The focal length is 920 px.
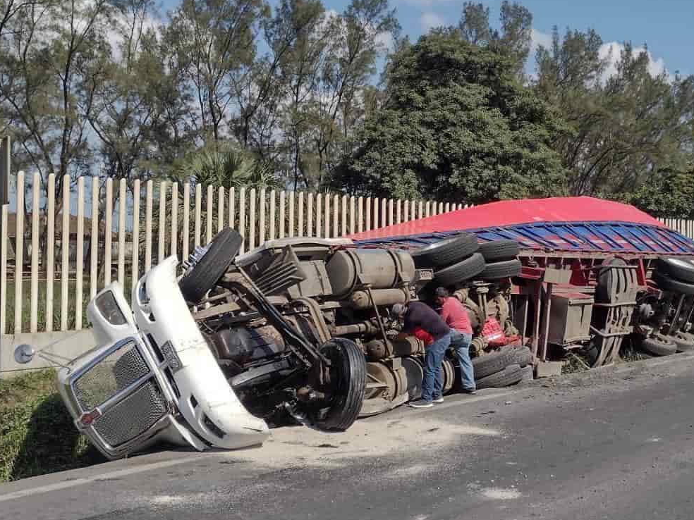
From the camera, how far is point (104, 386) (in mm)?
7546

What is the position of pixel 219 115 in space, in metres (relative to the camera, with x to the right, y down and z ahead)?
(-4.81, -5.50, 34.99)

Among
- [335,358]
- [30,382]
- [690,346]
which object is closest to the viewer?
[335,358]

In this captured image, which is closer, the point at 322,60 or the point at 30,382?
the point at 30,382

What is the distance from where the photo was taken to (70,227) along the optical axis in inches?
445

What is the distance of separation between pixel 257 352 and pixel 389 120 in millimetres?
19618

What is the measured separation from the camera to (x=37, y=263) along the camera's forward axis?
1070cm

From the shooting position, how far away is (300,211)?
13.9 meters

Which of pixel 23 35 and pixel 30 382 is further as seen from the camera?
pixel 23 35

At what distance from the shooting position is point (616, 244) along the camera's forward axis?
1446 centimetres

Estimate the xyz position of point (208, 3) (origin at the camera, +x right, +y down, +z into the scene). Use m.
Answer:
(-5.08, -9.41, 33.81)

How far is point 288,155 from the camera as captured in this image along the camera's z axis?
1424 inches

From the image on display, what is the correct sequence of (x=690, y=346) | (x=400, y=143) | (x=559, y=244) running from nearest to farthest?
1. (x=559, y=244)
2. (x=690, y=346)
3. (x=400, y=143)

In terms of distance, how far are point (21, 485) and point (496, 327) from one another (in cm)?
675

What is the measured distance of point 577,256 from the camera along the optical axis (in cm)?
1314

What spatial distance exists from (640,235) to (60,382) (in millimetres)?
10893

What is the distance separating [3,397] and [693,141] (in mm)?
37845

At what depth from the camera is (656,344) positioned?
48.5 ft

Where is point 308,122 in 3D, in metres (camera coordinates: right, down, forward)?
(-1.47, -5.31, 35.42)

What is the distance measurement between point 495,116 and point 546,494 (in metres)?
21.9

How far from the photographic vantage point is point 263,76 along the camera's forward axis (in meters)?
35.4

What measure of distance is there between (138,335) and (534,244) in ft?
22.2

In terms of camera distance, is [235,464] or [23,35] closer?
[235,464]
